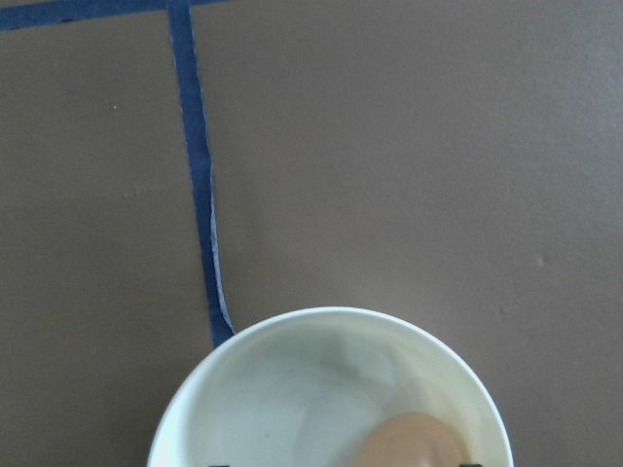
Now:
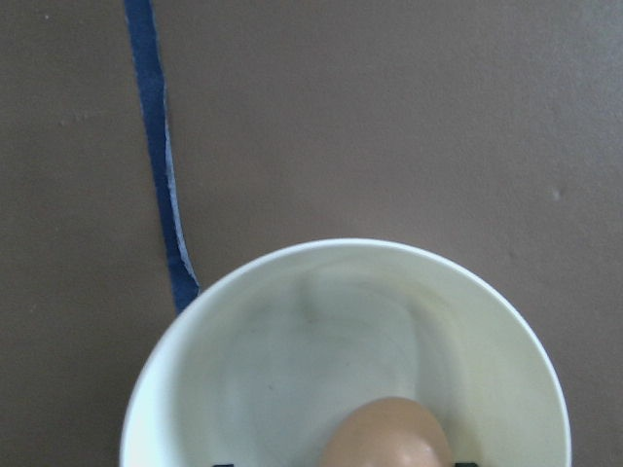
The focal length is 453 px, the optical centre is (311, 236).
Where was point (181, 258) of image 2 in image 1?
[221, 310]
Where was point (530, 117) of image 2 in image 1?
[517, 195]
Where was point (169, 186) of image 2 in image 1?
[213, 249]
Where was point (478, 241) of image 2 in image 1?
[473, 300]
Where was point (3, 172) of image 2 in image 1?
[74, 236]
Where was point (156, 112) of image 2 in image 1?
[203, 187]
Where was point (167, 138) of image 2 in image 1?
[212, 210]
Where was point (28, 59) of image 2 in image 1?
[98, 142]
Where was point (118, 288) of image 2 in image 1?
[167, 335]
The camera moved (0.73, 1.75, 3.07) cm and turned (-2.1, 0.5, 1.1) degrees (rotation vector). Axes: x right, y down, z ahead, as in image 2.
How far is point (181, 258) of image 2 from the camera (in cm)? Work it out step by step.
Same point in image 1: (221, 310)
Lens distortion: small
Corrected for the turn = (221, 310) rotated by (2.1, -0.5, -1.1) degrees = (219, 295)
Shift in x = 219 - 181 = 38 px
Pixels from centre = 219 - 311 = -92 px
Depth = (focal length * move right - pixels from centre * move ahead) / shift = (453 * 0.73 - (-92) * 3.07) / 38 = (330.69 - (-282.44)) / 38 = 613.13 / 38 = 16.1 cm
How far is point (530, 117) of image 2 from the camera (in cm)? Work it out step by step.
Same point in image 1: (517, 195)
Lens distortion: small
Corrected for the turn = (517, 195) rotated by (2.1, -0.5, -1.1) degrees = (512, 174)
Shift in y = 174 - 117 = 57 px
Pixels from centre = 174 - 236 = -62 px
Depth = (focal length * move down - pixels from centre * move ahead) / shift = (453 * 1.75 - (-62) * 3.07) / 57 = (792.75 - (-190.34)) / 57 = 983.09 / 57 = 17.2 cm
